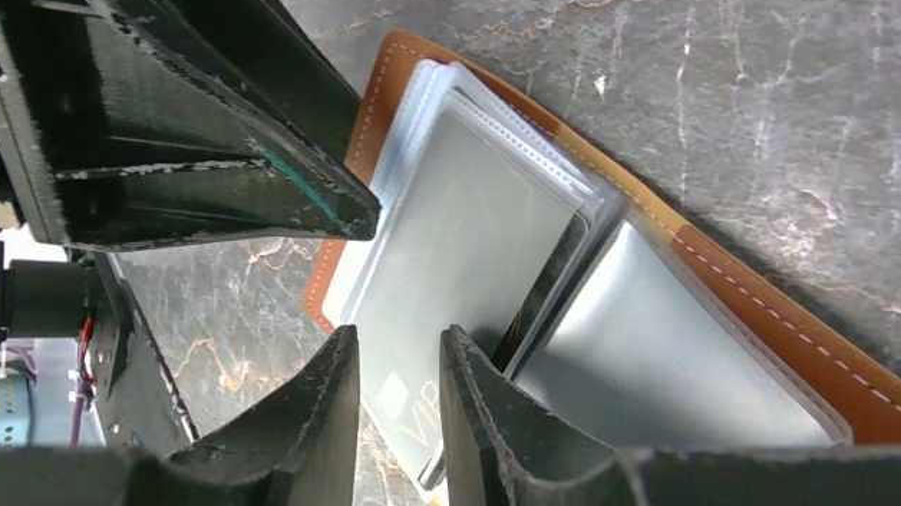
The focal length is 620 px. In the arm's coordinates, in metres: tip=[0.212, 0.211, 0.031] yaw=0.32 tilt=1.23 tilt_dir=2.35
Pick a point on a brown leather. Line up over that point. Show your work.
Brown leather: pixel (893, 416)
Spot straight below the gripper: (479, 337)
Gap right in the image ≈ 0.091 m
Gap up in the image ≈ -0.012 m
Image right, in the arm's axes = (cos(yaw), sin(yaw)) = (cos(0.32), sin(0.32)) = (0.949, 0.315)
Image up, in the arm's axes = (-sin(yaw), cos(yaw)) = (-0.315, 0.949)
Move = gap right · image right + gap up · image up = 0.091 · (0.949, 0.315) + (-0.012) · (-0.315, 0.949) = (0.090, 0.017) m
New position = tip + move = (0.212, 0.211) + (0.090, 0.017) = (0.302, 0.228) m
Distance to move = √(0.090² + 0.017²) = 0.092 m
Lined up to begin with (within 0.02 m)? 0.092 ≥ 0.02, so no
